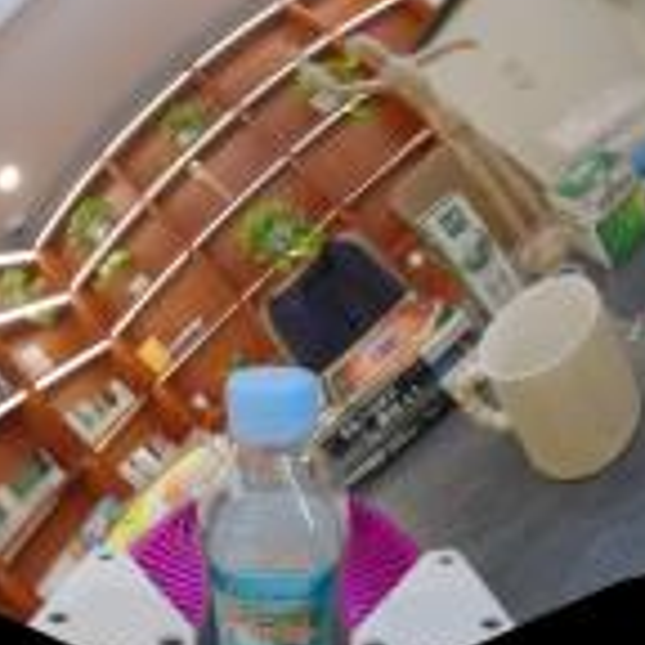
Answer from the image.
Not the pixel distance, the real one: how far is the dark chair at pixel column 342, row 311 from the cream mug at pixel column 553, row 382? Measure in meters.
Somewhere around 0.81m.

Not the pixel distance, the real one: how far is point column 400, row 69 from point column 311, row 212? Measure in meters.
1.99m or so.

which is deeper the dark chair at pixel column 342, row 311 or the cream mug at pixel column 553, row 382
That would be the dark chair.

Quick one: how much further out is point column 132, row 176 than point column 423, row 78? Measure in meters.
About 1.83m further away.

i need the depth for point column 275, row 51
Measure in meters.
That's 2.06m.

